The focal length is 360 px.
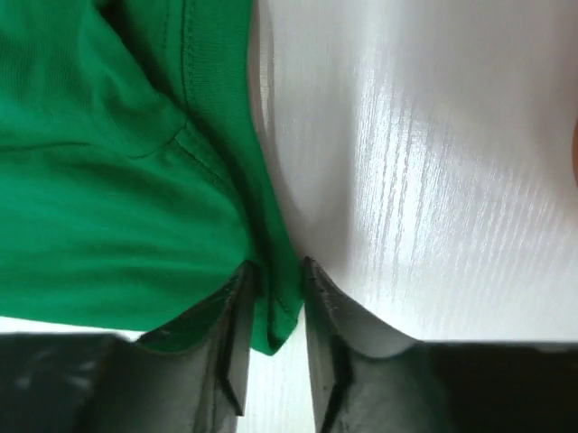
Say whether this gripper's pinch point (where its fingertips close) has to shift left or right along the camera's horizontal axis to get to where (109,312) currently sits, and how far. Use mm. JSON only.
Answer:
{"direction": "left", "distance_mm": 75}

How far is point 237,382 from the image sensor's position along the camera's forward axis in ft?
0.297

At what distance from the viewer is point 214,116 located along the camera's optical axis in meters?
0.121

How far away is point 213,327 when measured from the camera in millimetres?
79

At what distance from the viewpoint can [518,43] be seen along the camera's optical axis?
106mm

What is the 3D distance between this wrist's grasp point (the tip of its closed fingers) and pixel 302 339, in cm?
4.3

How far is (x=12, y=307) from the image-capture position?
0.158 metres

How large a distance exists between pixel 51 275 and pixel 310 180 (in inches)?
4.66

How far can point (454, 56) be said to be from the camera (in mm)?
109

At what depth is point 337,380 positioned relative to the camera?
0.063 m

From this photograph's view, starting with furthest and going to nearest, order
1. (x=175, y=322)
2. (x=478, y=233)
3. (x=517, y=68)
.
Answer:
(x=478, y=233)
(x=517, y=68)
(x=175, y=322)

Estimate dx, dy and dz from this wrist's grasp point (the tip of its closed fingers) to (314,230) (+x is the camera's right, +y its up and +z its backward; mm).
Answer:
(14, 16, 7)

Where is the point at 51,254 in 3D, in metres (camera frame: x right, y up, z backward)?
(-0.099, -0.015, -0.147)

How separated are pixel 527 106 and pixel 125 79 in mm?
130

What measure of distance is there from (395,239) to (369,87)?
59 mm

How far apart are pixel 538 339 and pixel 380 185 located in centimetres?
10.3

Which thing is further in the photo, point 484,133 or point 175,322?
point 484,133

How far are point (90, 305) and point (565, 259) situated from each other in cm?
19.7

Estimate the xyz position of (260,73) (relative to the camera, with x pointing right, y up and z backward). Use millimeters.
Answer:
(-9, 49, -118)

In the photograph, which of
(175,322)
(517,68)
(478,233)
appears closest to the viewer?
(175,322)

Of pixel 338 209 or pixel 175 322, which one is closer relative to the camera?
pixel 175 322

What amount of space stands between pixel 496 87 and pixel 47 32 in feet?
0.470

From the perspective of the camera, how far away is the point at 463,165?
124 millimetres

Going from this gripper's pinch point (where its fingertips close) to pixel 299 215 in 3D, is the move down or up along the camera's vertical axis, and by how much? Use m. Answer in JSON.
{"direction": "up", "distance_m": 0.022}

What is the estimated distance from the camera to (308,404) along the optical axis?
0.617 ft

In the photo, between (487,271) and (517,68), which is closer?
(517,68)

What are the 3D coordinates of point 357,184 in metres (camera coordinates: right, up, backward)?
(0.025, 0.013, -0.131)
